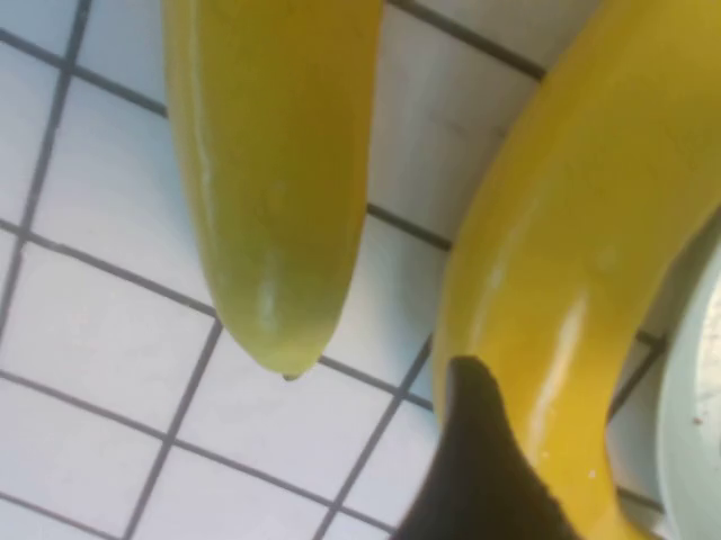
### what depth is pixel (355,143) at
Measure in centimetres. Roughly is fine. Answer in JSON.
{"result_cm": 12}

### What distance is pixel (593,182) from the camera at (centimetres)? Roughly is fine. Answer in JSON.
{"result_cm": 12}

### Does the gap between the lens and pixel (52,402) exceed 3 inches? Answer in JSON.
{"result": true}

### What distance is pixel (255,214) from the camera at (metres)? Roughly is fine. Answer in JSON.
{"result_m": 0.12}

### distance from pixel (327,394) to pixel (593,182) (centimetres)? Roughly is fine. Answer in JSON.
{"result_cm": 8}

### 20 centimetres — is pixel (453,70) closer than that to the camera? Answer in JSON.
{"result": true}

